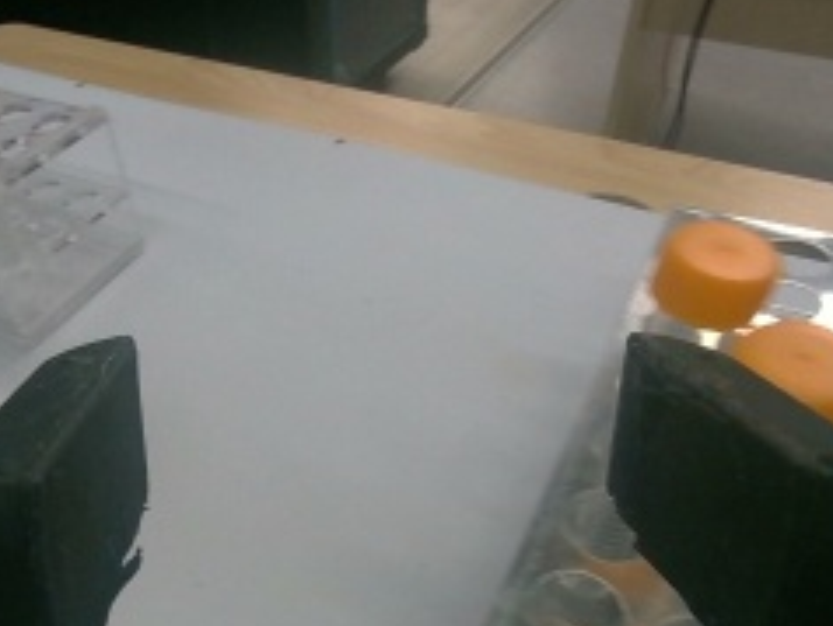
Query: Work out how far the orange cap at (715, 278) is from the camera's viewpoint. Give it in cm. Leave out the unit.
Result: 13.5
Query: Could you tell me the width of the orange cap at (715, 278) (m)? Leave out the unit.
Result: 0.019
